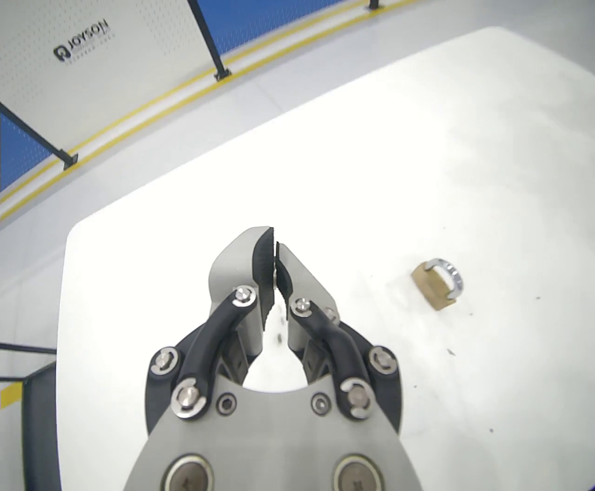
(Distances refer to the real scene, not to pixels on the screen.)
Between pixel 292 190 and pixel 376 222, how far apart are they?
129 mm

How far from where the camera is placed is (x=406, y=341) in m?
0.220

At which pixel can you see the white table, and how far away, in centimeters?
(372, 138), 34.3 centimeters

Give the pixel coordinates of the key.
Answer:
[276, 271]

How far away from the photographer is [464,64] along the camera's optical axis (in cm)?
36.8

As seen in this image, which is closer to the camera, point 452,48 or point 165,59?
point 452,48

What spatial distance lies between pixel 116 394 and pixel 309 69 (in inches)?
76.99

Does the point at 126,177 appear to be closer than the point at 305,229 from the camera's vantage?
No

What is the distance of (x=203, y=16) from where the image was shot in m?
1.427

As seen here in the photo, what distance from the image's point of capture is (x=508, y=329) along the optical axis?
20.3cm

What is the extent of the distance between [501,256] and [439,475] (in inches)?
8.87

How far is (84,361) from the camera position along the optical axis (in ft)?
0.964

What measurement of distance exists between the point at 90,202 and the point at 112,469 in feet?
5.827

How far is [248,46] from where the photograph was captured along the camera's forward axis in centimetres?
168.6

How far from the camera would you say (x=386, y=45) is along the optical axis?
4.800ft

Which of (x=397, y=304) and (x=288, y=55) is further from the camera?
(x=288, y=55)

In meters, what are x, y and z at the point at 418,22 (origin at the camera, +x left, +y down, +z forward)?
(-1.035, -1.700, 1.515)

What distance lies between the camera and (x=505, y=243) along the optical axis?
9.41 inches

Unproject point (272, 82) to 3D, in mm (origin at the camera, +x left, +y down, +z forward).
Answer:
(64, -1180, 1545)
